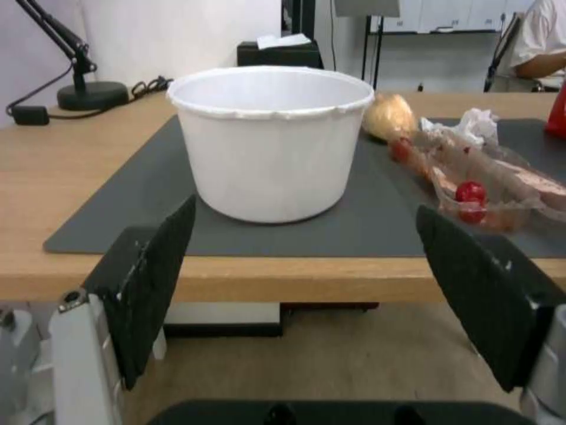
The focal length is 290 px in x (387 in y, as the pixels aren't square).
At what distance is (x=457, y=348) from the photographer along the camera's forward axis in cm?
120.4

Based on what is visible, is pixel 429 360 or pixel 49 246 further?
pixel 429 360

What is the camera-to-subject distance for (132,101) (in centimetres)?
68.6

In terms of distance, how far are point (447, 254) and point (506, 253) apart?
0.020 metres

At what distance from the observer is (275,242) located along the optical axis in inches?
11.42

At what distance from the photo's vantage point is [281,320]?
1290 mm

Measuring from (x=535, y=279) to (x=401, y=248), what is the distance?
210 millimetres

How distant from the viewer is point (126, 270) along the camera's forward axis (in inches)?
3.21

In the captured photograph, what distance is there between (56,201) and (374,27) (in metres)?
2.736

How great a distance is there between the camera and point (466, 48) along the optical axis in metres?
2.881

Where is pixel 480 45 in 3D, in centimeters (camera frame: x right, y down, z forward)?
(198.1, -127.8, 287.3)

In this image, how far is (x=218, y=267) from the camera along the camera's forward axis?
270 millimetres

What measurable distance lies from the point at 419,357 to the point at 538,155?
2.934 feet

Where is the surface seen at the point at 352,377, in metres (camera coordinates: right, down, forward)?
(0.264, 0.469, 1.104)

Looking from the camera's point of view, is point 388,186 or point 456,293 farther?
point 388,186

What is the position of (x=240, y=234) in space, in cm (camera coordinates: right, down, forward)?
(-4.5, 1.5, 29.9)

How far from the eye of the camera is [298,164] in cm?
27.5

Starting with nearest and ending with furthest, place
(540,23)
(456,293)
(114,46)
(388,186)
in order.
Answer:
1. (456,293)
2. (388,186)
3. (114,46)
4. (540,23)

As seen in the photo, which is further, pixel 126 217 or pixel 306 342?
pixel 306 342

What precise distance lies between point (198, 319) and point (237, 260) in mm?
1037

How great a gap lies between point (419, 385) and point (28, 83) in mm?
1463

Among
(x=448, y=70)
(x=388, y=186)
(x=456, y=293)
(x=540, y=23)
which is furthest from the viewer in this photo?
(x=448, y=70)

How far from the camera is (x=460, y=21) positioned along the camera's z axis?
266.8cm
